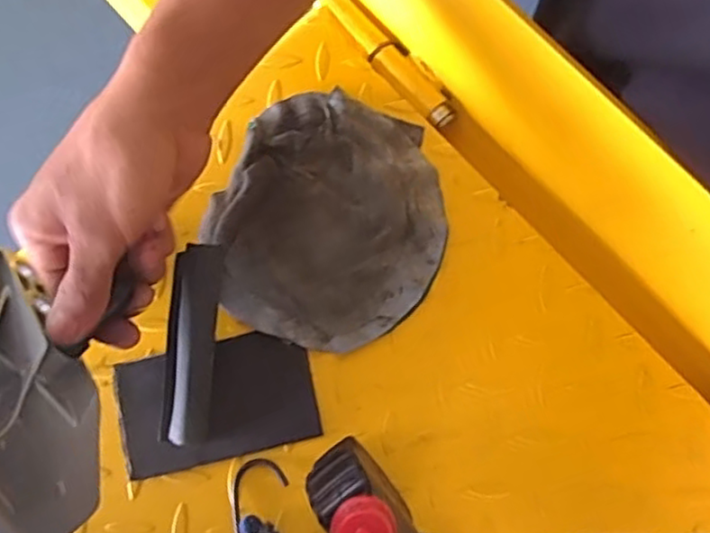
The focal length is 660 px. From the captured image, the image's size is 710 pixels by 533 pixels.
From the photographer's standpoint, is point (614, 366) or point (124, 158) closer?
point (124, 158)

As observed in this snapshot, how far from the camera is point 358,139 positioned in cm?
42.1

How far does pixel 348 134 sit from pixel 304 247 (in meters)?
0.079

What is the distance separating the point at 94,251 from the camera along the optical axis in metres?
0.322

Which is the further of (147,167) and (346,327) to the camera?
(346,327)

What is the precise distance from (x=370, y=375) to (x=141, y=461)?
0.142 metres

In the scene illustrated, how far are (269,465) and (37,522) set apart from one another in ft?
0.406

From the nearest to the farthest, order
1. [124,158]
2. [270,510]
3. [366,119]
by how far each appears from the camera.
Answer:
[124,158] → [270,510] → [366,119]

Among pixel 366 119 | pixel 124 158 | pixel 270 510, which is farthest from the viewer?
pixel 366 119

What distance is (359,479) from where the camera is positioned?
29.5cm

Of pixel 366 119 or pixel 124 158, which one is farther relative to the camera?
pixel 366 119

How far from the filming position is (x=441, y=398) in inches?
15.50

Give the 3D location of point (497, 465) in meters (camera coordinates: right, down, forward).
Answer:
(0.084, 0.117, 0.387)

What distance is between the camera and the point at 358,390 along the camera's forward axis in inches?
15.56

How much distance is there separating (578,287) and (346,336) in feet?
0.480

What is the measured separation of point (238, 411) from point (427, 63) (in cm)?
25.5

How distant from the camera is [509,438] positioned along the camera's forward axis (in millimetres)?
389

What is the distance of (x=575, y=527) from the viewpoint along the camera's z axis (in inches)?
15.05

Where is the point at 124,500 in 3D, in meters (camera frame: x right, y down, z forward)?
(-0.134, 0.137, 0.385)

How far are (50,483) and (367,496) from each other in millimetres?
169

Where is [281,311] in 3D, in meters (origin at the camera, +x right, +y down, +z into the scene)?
(-0.044, 0.027, 0.396)

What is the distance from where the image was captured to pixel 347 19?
44.5cm

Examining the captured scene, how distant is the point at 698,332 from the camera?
1.344ft
